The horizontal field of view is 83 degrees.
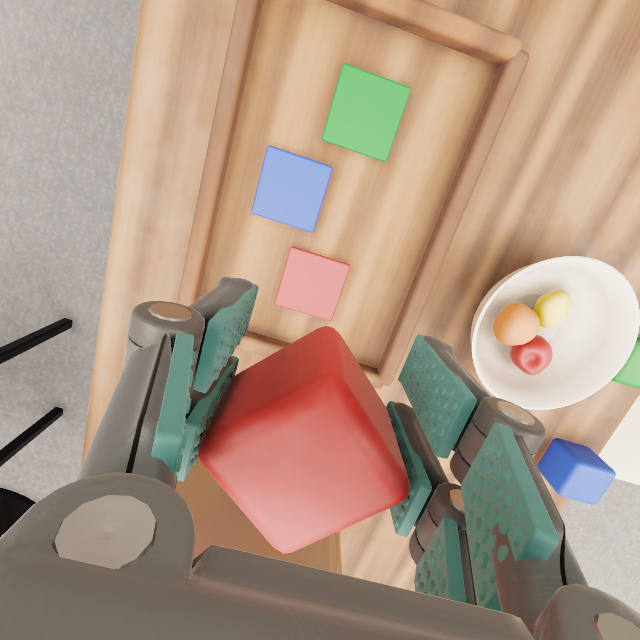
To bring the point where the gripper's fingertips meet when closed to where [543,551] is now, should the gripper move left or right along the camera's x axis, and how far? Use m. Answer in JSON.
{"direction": "right", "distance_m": 0.034}

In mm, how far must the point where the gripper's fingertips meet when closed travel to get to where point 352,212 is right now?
242

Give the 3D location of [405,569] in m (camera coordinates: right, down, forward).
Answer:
(0.116, 0.338, 0.491)

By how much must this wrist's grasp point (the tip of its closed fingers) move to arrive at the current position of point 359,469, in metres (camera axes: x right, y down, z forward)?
(0.011, 0.017, -0.028)

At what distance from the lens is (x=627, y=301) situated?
0.33 meters

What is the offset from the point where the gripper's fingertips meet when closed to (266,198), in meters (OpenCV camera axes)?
(-0.048, -0.133, 0.198)

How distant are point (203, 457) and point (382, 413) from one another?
0.195 ft

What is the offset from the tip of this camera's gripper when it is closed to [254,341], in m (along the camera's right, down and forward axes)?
(-0.064, -0.003, 0.227)

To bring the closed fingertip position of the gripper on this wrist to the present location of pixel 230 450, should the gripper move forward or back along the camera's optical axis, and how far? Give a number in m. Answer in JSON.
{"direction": "back", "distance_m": 0.030}

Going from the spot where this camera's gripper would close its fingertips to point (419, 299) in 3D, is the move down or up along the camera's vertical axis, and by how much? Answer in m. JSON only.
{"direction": "up", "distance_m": 0.043}

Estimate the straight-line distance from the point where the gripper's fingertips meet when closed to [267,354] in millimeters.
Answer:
236

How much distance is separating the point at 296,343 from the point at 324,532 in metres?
0.06

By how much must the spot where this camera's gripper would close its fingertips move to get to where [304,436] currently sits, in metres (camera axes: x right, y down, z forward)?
(-0.004, 0.007, -0.031)

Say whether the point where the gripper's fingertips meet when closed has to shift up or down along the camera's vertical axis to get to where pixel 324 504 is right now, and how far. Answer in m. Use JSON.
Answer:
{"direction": "down", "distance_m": 0.029}

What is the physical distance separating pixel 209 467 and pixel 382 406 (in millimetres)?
64

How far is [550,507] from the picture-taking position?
0.06 meters

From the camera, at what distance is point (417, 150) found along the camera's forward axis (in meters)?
0.32

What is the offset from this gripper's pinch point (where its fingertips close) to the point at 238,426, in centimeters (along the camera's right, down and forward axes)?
(-2.2, 0.5, -2.9)

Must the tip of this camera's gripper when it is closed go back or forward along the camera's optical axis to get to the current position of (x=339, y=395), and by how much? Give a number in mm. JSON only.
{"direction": "back", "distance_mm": 34}

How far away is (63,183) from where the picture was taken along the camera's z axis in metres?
1.03
